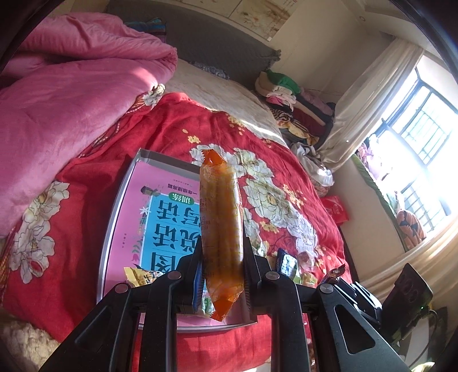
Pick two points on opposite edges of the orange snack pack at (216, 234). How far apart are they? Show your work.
True size ≈ 2.4 cm
Edges: (201, 236), (242, 233)
Apparent size = √((242 − 201)² + (236 − 233)²) = 41 px
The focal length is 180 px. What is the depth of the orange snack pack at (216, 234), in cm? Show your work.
Depth = focal length × true size / apparent size = 180 × 2.4 / 41 = 10.5 cm
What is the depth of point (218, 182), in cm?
10.9
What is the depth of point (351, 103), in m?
1.391
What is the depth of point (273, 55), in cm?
151.4
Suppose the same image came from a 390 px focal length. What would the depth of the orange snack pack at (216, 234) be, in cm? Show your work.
Depth = focal length × true size / apparent size = 390 × 2.4 / 41 = 22.8 cm
